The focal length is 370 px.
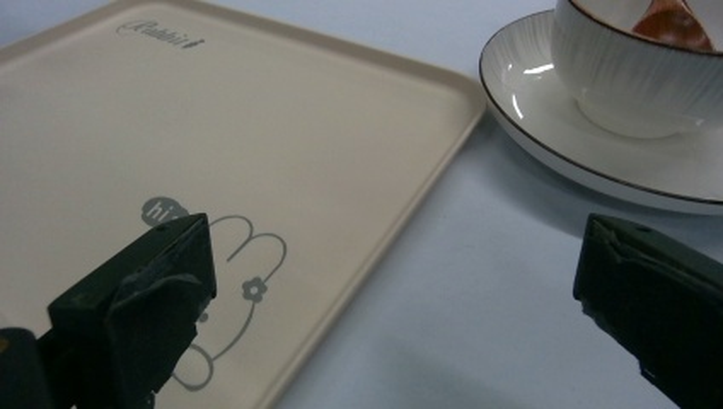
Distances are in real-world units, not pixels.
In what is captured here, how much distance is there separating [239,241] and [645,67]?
0.197m

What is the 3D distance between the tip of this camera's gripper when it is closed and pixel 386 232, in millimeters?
71

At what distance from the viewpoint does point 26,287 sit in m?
0.175

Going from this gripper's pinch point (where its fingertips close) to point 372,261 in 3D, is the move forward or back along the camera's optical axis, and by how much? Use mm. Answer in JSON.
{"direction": "forward", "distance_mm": 56}

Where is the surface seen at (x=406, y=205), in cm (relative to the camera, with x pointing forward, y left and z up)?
(19.4, -2.4, -0.1)

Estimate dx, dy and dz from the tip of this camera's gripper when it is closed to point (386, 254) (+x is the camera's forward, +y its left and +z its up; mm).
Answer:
(65, -3, -18)

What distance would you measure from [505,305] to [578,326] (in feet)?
0.096

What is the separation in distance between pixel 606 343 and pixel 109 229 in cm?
23.9

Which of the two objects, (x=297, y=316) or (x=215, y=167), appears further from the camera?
(x=215, y=167)

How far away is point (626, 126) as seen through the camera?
197 mm

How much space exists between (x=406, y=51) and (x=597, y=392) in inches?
10.00

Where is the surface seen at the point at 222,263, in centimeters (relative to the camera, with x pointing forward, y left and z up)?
(17.7, 6.6, -2.8)

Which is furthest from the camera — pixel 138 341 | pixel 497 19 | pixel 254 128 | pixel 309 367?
pixel 497 19

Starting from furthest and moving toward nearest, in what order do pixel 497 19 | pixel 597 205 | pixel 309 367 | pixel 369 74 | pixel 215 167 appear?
pixel 497 19 > pixel 369 74 > pixel 215 167 > pixel 597 205 > pixel 309 367

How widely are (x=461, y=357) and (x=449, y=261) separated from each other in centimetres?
4.3

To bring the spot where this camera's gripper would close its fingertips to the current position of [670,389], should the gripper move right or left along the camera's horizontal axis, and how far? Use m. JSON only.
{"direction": "right", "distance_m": 0.047}

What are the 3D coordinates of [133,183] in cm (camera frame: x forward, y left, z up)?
(21.5, 13.3, 1.2)

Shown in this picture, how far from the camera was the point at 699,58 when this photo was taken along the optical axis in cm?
14.2

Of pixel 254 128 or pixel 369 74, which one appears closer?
pixel 254 128

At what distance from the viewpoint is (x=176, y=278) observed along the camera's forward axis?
0.073 metres

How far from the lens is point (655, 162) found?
0.195 metres

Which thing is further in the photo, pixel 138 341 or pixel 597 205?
pixel 597 205

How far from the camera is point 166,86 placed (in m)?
0.279

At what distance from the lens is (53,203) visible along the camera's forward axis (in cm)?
20.9

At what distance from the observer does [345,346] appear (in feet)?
0.494

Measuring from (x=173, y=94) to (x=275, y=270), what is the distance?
0.178 metres

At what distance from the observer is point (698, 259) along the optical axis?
0.066 m
